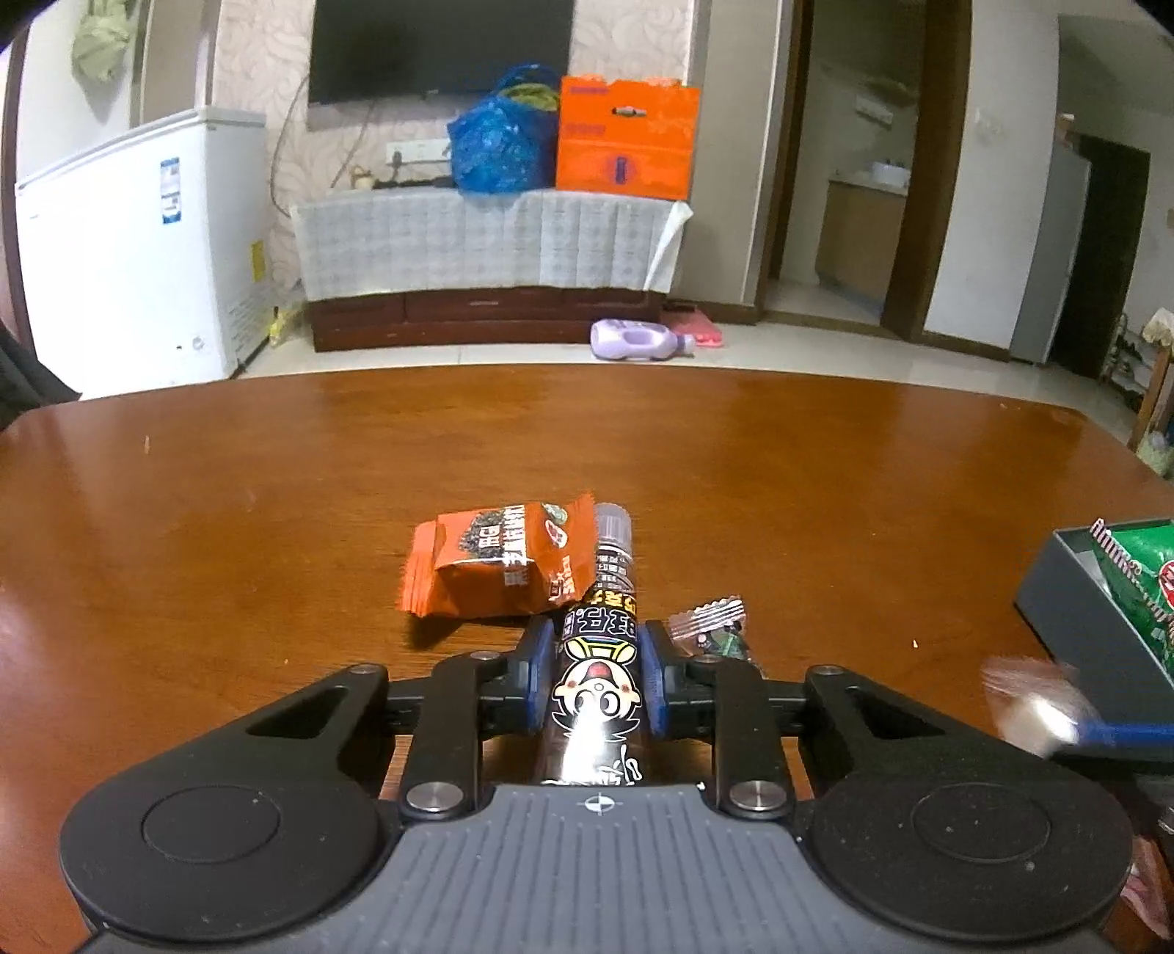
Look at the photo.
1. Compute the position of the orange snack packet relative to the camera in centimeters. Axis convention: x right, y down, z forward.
(-2.6, 2.0, 18.7)
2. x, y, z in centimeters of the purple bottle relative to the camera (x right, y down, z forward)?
(5.9, -51.1, 168.5)
